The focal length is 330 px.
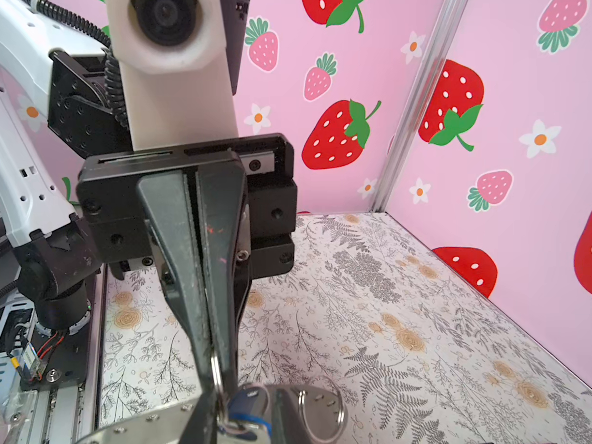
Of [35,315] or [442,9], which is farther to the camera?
[442,9]

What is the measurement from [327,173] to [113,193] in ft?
2.547

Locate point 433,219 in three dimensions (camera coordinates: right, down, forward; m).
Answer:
(0.326, -0.005, 0.862)

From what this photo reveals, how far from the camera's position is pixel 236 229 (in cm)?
12.1

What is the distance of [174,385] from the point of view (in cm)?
39.1

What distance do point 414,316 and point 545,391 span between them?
0.193 metres

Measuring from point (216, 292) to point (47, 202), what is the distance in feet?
1.133

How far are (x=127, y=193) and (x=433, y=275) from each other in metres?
0.721

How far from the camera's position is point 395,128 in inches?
35.62

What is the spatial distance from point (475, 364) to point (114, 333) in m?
0.553

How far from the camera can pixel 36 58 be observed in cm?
21.9

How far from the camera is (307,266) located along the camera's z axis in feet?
2.180

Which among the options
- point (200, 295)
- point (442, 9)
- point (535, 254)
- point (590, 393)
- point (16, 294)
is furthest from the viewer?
point (442, 9)

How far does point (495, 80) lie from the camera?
734 mm

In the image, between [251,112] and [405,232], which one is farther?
[405,232]

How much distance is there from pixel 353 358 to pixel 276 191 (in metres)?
0.408

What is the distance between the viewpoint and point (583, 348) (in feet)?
2.033

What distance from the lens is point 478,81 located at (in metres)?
0.765

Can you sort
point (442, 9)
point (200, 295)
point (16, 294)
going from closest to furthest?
point (200, 295) < point (16, 294) < point (442, 9)

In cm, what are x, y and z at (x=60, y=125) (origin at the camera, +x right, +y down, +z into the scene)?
(-18.0, -6.9, 22.4)

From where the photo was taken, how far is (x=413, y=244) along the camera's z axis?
83.7 cm

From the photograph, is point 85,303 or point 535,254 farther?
point 535,254

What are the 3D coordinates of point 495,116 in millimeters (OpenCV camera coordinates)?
(394, -199, 735)
